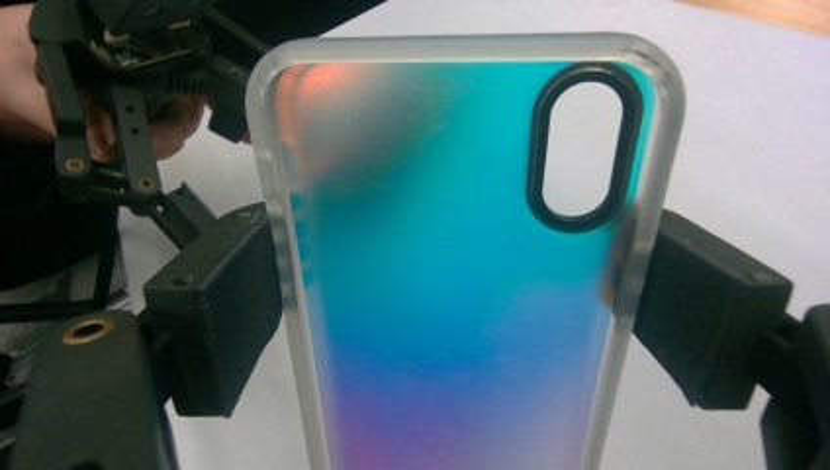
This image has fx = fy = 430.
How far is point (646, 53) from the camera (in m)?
0.067
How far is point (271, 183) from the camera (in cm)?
7.9
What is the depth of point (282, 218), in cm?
8.1
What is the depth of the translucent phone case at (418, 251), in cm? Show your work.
True span: about 7.1 cm
Edges: (276, 251), (650, 251)
Span in pixels = 650 - 276 = 374 px
Distance from the camera = focal length * true span / span in pixels = 430 * 7.1 / 374 = 8.2 cm
